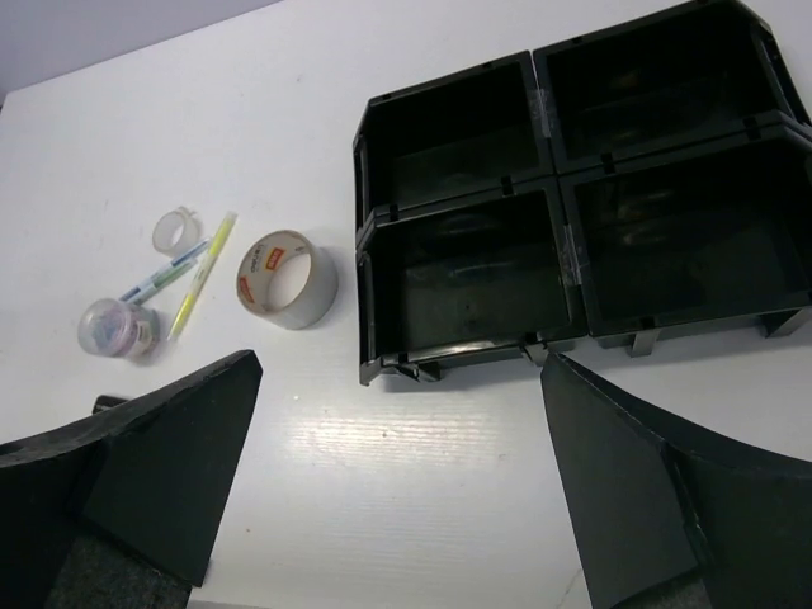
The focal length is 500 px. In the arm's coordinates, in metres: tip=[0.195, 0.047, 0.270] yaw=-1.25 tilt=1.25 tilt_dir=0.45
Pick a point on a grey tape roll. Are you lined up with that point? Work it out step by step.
Grey tape roll: at (281, 246)
Where the gripper would land if lowered straight down: (530, 438)
Offset right in the picture: about -0.221 m
Offset up in the picture: about 0.182 m
Picture right, in the arm's axes = (cos(yaw), sin(yaw)) = (cos(-1.25), sin(-1.25)) = (0.315, -0.949)
Picture up, in the arm's axes = (-sin(yaw), cos(yaw)) = (0.949, 0.315)
Move = offset right * picture right + offset up * picture up = -0.221 * (0.315, -0.949) + 0.182 * (0.949, 0.315) = (0.103, 0.267) m
Goal = tip + move = (0.195, 0.047) + (0.103, 0.267) = (0.298, 0.314) m
Distance to move = sqrt(0.103^2 + 0.267^2) = 0.286 m
Lined up (within 0.02 m)? 0.286 >= 0.02, so no
